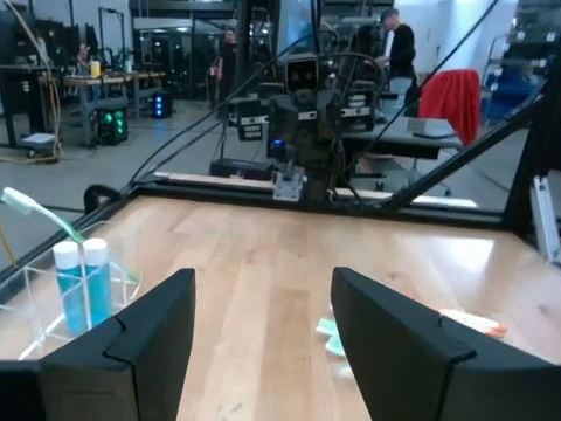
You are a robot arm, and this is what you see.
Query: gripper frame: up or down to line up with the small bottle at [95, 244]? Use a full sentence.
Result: In the tool frame, the vertical direction toward the small bottle at [95, 244] is down.
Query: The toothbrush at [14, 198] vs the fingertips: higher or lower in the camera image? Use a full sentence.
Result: The toothbrush at [14, 198] is higher in the camera image.
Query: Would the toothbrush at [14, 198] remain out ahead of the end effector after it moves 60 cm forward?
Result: No
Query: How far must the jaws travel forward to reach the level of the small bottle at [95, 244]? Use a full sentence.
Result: The forward distance from the fingertips along the gripper's pointing direction to the small bottle at [95, 244] is 24.0 cm.
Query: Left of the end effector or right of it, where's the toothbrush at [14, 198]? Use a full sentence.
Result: To bring the tool in line with the toothbrush at [14, 198], nudge it left.
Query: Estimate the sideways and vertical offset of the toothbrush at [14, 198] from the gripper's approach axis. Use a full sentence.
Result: The in-plane displacement from the gripper axis to the toothbrush at [14, 198] amounts to 21.9 cm left and 5.6 cm down.
